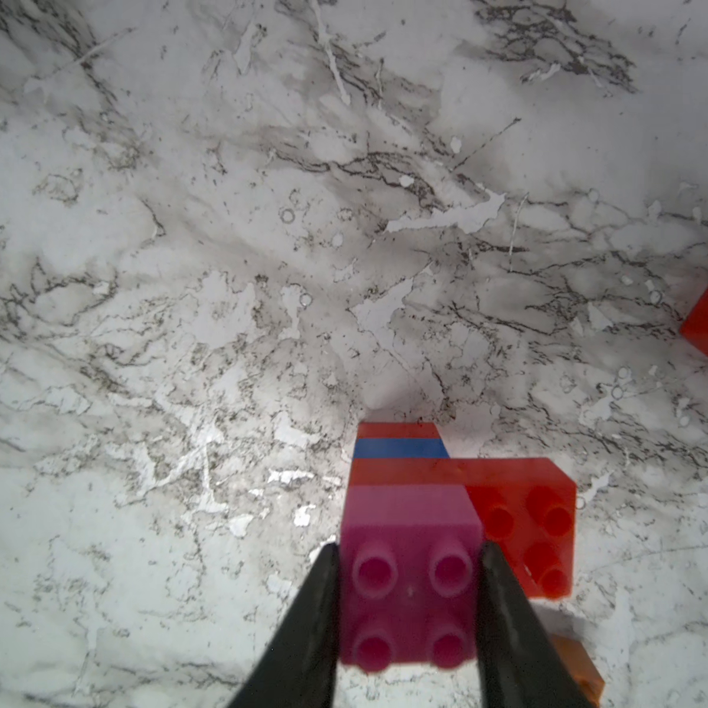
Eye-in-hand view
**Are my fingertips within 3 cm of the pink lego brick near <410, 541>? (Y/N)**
Y

